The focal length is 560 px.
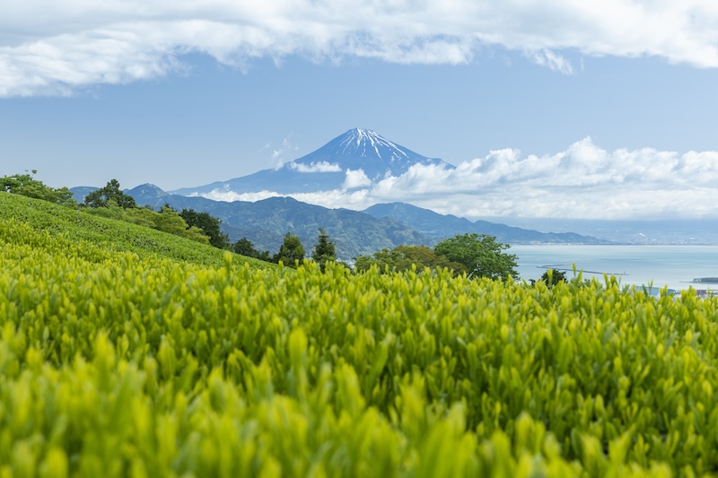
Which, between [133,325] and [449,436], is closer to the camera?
[449,436]

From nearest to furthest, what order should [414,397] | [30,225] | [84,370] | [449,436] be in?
1. [449,436]
2. [414,397]
3. [84,370]
4. [30,225]

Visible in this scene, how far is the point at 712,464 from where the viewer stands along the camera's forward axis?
314 cm

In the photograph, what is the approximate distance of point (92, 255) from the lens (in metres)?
13.9

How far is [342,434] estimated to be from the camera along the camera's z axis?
6.95 feet

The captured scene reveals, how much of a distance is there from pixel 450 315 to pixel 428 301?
0.92 m

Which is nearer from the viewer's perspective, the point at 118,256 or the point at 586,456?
the point at 586,456

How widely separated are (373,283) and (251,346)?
288 centimetres

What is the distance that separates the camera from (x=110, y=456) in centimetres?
184

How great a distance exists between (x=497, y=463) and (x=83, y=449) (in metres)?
1.44

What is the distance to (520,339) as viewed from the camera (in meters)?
4.11

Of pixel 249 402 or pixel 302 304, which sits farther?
pixel 302 304

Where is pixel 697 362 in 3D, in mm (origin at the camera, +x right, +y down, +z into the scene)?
(2362, 864, 3895)

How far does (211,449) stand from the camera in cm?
181

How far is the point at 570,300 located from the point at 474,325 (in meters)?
2.21

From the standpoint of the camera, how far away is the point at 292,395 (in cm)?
304

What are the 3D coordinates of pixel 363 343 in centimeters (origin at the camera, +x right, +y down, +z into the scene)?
(3, 69, 369)

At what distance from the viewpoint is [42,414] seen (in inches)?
87.8

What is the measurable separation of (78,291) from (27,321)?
0.63 m

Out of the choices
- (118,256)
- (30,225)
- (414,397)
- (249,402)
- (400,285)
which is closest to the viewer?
(414,397)

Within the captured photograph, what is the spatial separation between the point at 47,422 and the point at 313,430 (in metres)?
1.08

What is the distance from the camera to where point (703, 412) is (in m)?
3.23

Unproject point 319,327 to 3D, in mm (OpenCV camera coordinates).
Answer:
(-307, 698, 4391)
